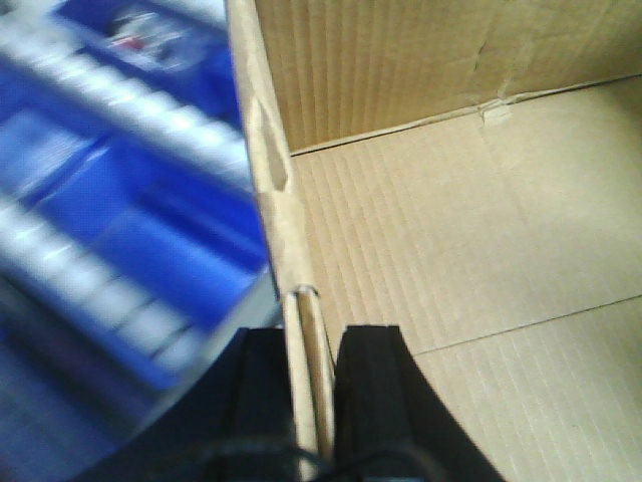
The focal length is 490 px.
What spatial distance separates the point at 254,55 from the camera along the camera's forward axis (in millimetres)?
127

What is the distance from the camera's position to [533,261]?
0.967 feet

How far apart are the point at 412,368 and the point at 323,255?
0.690 ft

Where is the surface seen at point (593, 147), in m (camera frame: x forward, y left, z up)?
(0.333, -0.189, 0.048)

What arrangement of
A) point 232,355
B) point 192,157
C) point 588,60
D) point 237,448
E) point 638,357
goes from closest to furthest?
point 237,448 < point 232,355 < point 638,357 < point 588,60 < point 192,157

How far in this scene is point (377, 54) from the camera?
27.2 centimetres

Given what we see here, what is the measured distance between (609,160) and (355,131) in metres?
0.167

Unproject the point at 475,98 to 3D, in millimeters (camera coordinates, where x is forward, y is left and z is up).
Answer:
(324, -108, 78)

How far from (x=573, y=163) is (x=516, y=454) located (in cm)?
18.5

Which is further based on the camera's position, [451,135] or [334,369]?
[451,135]

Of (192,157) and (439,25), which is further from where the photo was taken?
(192,157)

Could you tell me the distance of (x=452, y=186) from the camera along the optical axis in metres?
0.321

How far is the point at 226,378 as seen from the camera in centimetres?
9.0

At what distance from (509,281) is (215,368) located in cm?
24.1

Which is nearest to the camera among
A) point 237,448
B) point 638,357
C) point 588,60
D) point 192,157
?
point 237,448

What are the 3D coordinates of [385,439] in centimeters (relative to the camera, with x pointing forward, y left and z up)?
(7.4, -1.1, -3.3)

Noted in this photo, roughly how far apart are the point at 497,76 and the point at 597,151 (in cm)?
8.8

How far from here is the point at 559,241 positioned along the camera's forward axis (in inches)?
11.81

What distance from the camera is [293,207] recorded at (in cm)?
11.5

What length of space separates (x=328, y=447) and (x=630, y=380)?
0.260 meters

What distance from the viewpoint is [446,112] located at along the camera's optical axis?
32.9cm

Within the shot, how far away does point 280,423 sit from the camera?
0.267ft

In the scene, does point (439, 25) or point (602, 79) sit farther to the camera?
point (602, 79)
